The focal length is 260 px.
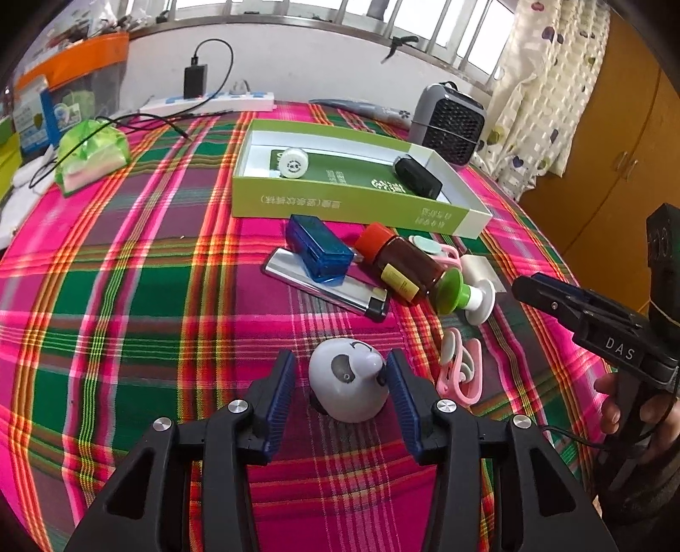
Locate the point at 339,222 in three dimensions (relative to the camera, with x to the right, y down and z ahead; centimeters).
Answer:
(0.1, -5.4, 20.6)

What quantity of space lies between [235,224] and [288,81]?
57.0cm

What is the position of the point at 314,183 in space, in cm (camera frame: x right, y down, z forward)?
(-1.7, -7.3, 17.0)

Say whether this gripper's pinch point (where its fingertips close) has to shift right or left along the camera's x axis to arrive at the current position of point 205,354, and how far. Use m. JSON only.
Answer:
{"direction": "left", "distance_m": 0.067}

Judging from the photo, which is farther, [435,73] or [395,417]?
[435,73]

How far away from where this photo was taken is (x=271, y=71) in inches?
18.10

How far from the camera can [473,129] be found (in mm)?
309

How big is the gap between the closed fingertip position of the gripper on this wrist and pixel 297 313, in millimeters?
35

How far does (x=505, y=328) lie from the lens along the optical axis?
18.1cm

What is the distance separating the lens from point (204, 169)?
0.706ft

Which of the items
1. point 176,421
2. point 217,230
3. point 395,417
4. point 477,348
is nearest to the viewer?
point 176,421

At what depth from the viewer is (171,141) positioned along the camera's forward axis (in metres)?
0.25

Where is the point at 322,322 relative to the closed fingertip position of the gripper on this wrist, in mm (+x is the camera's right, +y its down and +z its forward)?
(-9, -16, 16)

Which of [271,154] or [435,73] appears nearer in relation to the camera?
[271,154]

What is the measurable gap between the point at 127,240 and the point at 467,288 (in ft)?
0.80

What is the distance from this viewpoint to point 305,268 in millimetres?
155

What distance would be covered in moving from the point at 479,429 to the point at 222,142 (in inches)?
13.74

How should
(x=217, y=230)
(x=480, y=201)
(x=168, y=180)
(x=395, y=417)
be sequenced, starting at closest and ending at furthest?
(x=395, y=417) < (x=217, y=230) < (x=168, y=180) < (x=480, y=201)

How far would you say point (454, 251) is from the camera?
0.619 ft

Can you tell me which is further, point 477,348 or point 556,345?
point 556,345

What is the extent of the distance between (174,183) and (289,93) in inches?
20.33

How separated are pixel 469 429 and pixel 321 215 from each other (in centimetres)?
17.4

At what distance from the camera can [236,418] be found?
0.07 m

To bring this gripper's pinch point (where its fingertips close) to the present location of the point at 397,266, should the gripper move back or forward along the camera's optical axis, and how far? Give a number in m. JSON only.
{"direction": "forward", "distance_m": 0.025}

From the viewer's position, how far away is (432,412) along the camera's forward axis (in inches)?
2.88

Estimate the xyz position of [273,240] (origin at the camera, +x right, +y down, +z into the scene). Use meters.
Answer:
(-0.046, -0.034, 0.177)

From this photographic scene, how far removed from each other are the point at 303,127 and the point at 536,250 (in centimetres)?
34.9
